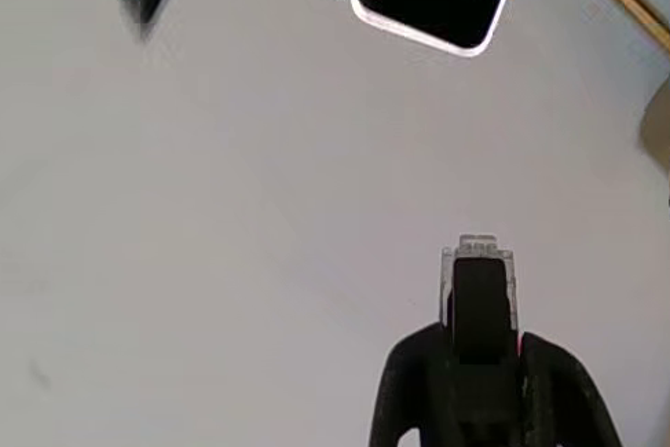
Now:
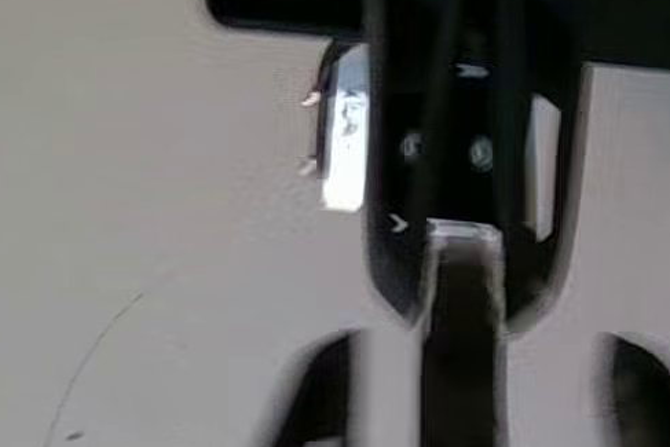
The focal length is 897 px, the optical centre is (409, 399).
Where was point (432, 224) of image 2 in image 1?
moved
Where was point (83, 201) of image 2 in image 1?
[2, 45]
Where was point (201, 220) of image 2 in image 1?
[130, 97]
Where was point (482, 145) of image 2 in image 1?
moved
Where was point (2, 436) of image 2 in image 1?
out of view
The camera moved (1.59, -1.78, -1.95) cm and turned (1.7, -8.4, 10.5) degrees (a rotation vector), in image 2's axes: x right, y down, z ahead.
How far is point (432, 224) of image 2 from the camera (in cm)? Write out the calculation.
Match in image 1: it moved, so can't triangulate
Depth by eye ≈ 13.4 cm
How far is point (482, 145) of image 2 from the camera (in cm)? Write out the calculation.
Match in image 1: it moved, so can't triangulate
Depth by eye ≈ 14.2 cm
